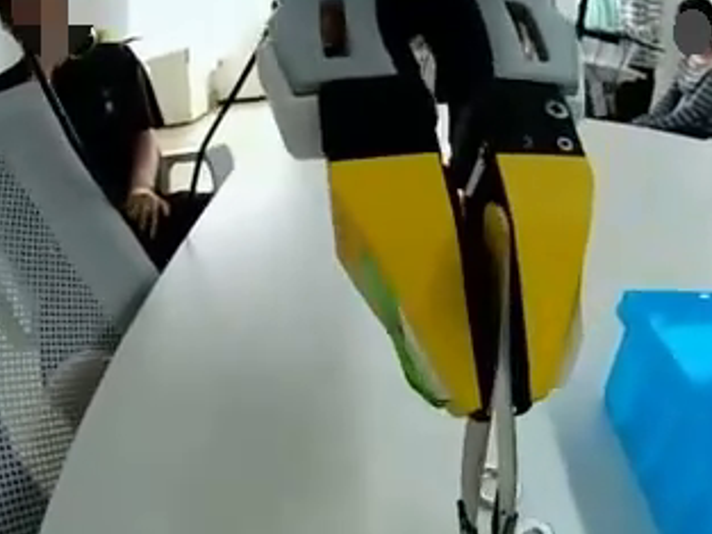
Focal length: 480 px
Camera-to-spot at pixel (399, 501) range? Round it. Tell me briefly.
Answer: Looks like 15 cm.
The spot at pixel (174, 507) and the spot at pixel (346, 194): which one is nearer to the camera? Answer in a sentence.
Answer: The spot at pixel (346, 194) is nearer.
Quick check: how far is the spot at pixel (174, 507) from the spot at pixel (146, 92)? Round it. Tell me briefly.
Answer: Straight line: 115 cm.
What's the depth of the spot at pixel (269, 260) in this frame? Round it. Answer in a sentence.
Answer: Its depth is about 31 cm.
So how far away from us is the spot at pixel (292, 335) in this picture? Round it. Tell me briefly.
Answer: Maybe 24 cm.
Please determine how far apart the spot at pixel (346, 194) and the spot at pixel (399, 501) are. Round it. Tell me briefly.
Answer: Approximately 12 cm.
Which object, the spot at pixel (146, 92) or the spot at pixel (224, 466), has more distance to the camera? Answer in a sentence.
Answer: I think the spot at pixel (146, 92).
